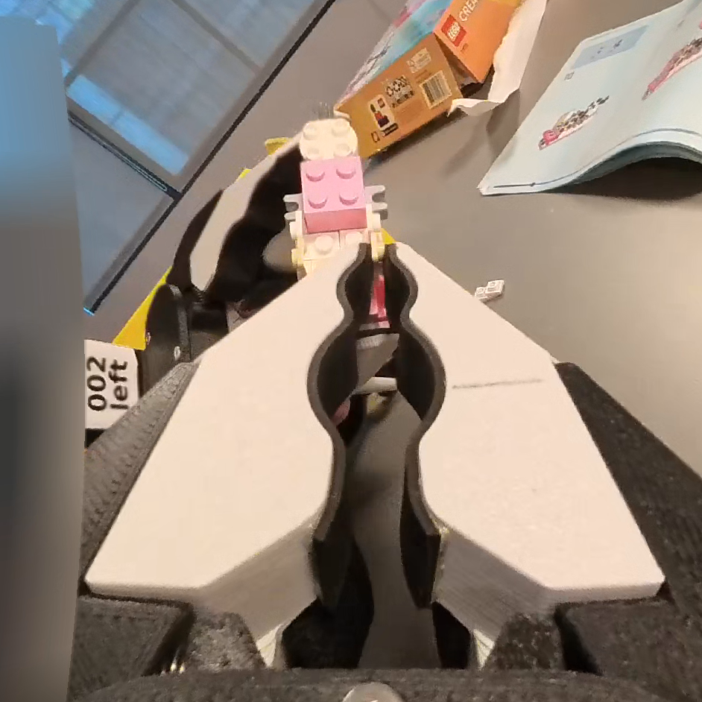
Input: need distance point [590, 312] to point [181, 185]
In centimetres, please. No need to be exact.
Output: The distance is about 303 centimetres.
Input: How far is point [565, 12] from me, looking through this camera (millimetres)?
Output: Roughly 438 millimetres from the viewpoint.
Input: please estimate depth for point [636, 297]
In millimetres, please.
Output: About 217 millimetres from the camera.
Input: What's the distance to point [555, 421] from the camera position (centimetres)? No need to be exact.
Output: Estimated at 8 centimetres.
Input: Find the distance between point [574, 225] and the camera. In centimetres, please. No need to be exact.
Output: Point [574, 225] sits about 27 centimetres away.
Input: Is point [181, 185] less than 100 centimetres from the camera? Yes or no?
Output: no
